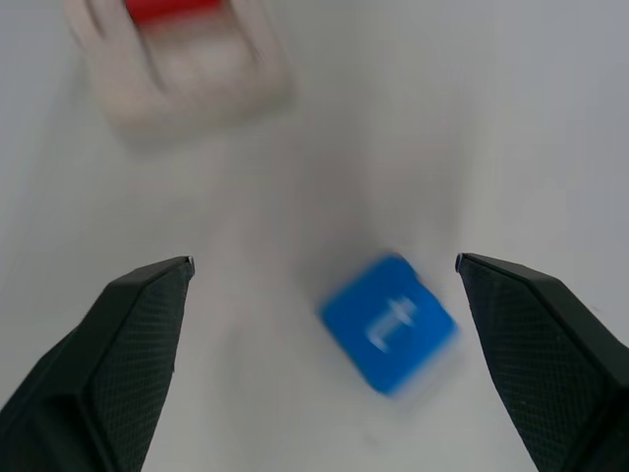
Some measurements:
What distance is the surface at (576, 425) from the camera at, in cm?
Maybe 6.1 cm.

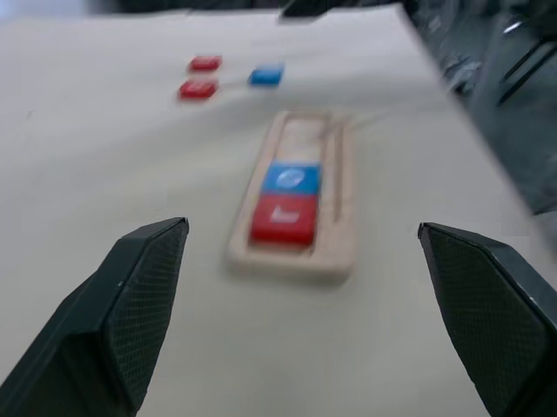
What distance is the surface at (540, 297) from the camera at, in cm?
Maybe 6.1 cm.

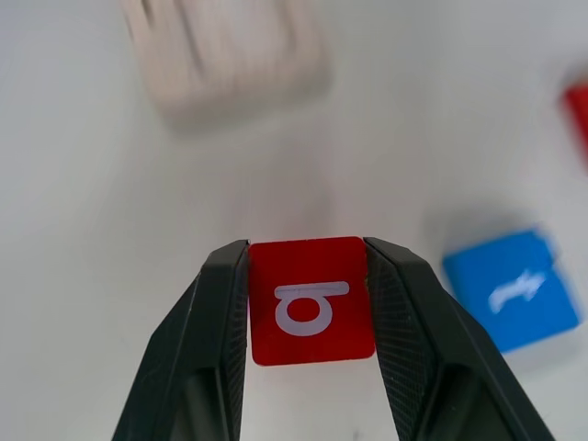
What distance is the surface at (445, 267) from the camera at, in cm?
Maybe 12.2 cm.

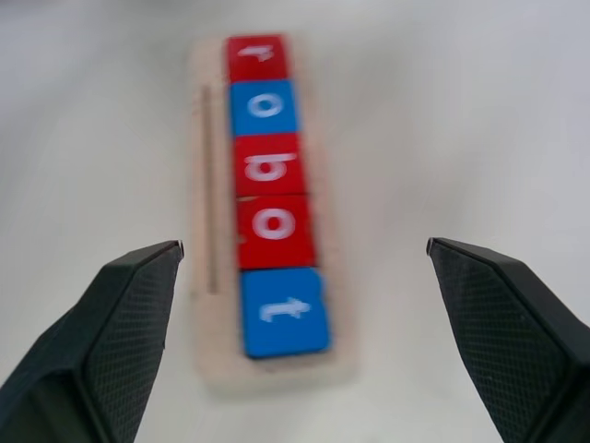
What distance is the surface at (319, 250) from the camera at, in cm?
Maybe 14.4 cm.

